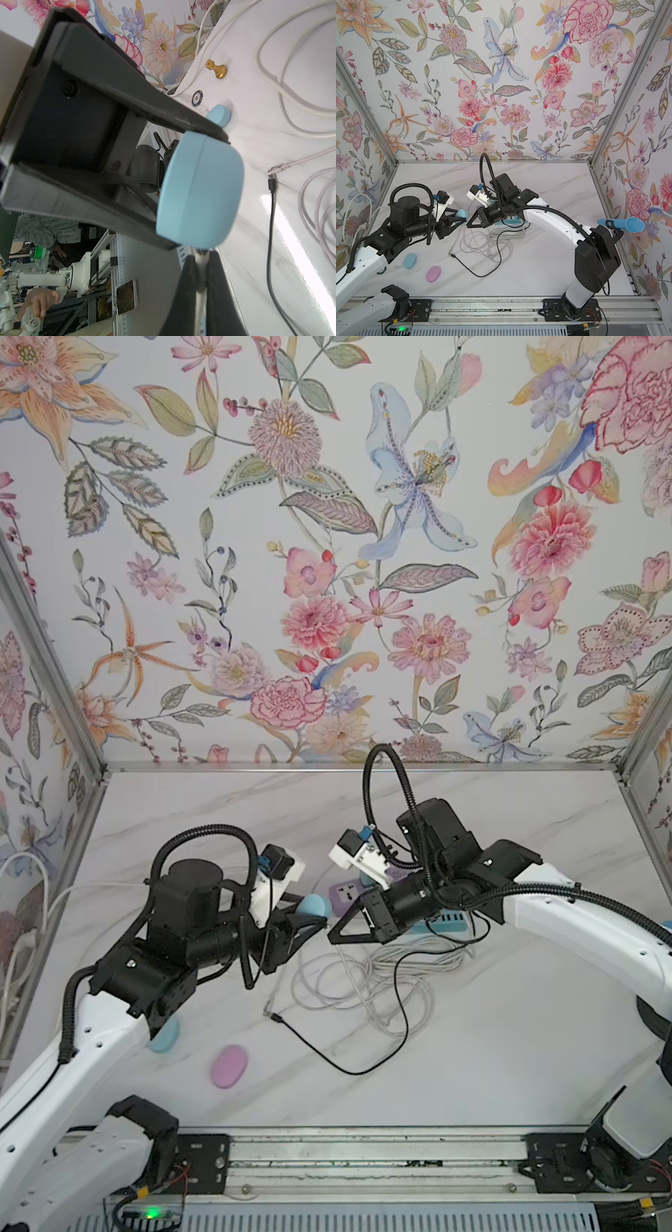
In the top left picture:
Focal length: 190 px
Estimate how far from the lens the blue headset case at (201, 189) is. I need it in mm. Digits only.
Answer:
60
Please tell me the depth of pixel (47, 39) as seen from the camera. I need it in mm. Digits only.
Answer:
97
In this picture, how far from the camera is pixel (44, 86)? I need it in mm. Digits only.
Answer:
89
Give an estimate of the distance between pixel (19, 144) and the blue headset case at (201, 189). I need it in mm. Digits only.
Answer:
83
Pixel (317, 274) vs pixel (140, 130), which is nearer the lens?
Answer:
pixel (140, 130)
